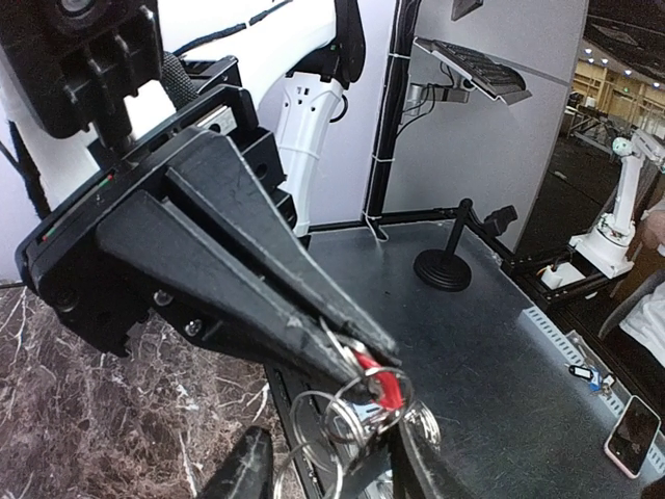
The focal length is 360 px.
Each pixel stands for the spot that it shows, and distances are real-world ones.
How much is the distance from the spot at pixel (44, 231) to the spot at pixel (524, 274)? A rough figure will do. 30 in
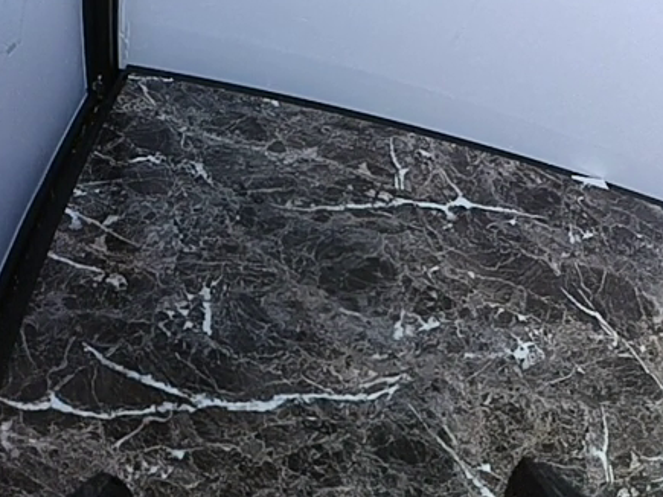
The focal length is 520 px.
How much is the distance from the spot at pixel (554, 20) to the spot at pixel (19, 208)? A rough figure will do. 21 in
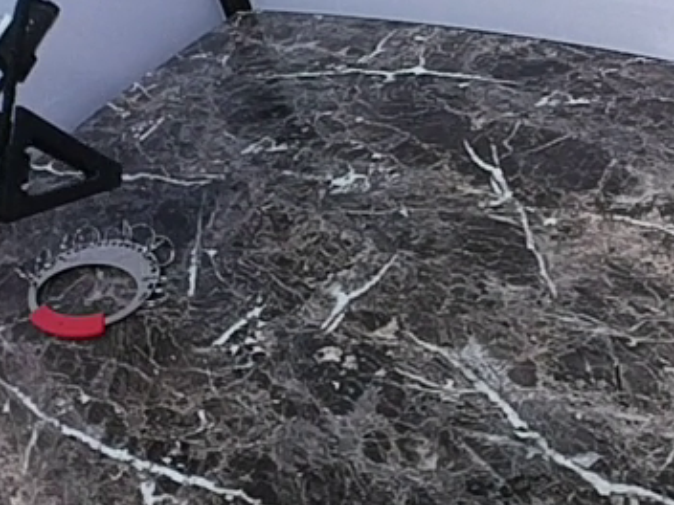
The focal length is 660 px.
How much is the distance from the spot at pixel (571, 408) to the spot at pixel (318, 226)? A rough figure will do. 9 in
